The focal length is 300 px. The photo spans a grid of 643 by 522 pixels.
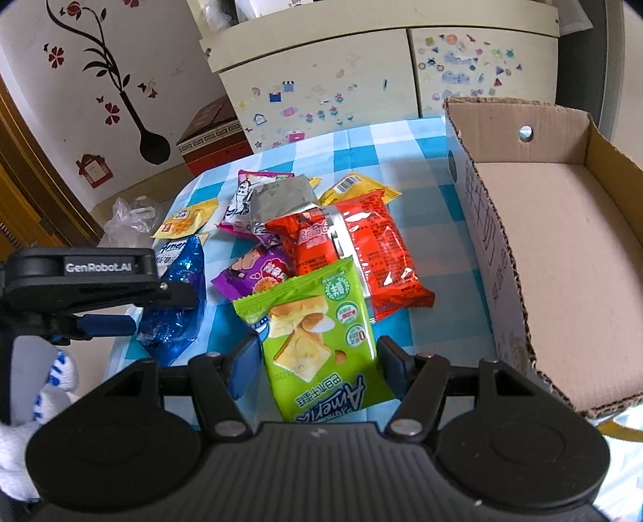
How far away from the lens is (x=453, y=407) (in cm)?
14.6

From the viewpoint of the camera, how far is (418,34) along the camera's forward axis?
0.286 m

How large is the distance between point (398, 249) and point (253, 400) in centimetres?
14.5

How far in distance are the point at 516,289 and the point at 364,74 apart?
352mm

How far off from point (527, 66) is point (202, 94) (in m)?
0.852

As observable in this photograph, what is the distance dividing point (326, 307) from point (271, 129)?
14.41 inches

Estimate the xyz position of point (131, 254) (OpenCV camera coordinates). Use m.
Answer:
(-0.083, -0.007, 0.115)

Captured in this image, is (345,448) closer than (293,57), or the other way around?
(345,448)

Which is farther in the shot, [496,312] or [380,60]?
[380,60]

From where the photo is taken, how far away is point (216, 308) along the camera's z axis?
0.258 meters

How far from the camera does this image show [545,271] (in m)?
0.179

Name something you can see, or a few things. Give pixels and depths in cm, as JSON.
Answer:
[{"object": "checkered tablecloth", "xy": [425, 192], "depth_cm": 27.9}, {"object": "purple packet", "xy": [252, 273], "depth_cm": 22.9}, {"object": "red packet", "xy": [377, 252], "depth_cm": 19.3}, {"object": "green cracker packet", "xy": [317, 333], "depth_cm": 12.4}, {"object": "silver packet", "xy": [281, 200], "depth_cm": 24.3}, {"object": "cardboard box", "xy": [554, 209], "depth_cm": 20.9}]

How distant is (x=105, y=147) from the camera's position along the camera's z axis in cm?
84.7

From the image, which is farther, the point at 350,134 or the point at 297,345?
the point at 350,134

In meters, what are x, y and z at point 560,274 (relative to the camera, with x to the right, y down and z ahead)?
(0.185, 0.003, 0.174)

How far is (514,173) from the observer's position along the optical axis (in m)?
0.251

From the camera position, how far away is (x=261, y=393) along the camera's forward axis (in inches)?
7.76

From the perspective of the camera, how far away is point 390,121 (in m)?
0.394
